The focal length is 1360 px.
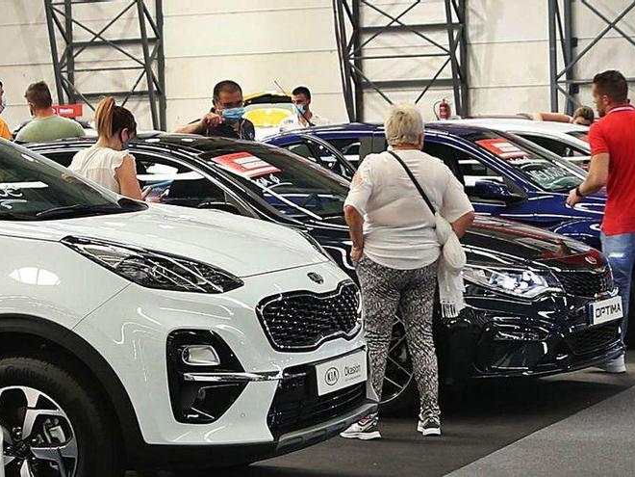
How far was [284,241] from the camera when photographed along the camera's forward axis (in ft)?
18.3

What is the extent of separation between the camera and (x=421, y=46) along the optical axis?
23.6 metres

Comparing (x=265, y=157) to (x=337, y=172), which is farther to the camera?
(x=337, y=172)

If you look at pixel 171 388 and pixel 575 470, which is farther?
pixel 575 470

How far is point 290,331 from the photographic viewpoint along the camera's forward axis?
5.04m

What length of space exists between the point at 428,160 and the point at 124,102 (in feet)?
64.3

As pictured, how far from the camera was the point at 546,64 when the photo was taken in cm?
2289

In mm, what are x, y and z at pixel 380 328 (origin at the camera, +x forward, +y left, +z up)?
(6517, -302, -429)

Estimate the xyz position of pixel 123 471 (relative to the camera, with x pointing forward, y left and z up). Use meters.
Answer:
(4.96, 0.71, -0.85)

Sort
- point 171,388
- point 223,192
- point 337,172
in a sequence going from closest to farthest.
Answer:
1. point 171,388
2. point 223,192
3. point 337,172

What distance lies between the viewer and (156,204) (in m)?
6.06

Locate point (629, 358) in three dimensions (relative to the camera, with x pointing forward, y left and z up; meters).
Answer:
(8.88, -2.05, -0.79)

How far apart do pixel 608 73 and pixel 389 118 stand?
6.86 feet

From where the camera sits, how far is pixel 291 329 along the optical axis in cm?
505

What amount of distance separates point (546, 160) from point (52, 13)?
17.8 m

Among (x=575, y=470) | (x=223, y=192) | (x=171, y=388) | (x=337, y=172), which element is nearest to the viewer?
(x=171, y=388)

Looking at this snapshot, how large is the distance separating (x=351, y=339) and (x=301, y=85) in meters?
19.5

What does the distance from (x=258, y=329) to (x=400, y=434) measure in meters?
2.05

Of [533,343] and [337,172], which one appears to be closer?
[533,343]

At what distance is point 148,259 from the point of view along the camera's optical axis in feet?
16.3

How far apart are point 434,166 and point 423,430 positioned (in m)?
1.29

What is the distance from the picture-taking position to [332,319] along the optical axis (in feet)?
17.4

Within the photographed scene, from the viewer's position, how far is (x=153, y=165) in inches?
293
